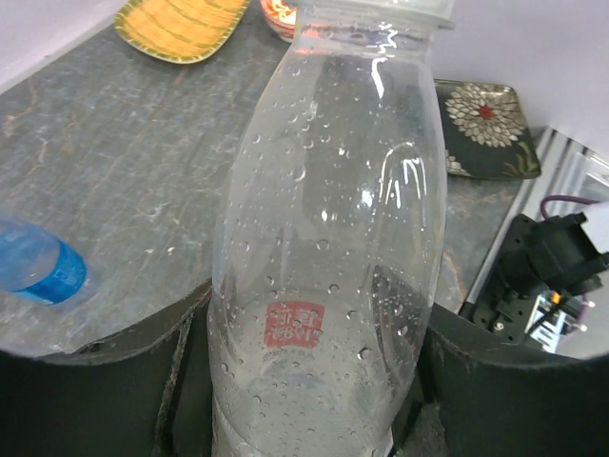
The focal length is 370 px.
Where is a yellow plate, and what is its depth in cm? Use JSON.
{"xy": [174, 30], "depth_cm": 61.6}
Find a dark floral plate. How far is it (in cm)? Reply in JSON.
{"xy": [487, 135], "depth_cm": 61.4}
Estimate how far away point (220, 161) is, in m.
0.535
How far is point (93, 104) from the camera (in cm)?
54.4
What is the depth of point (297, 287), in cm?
7.6
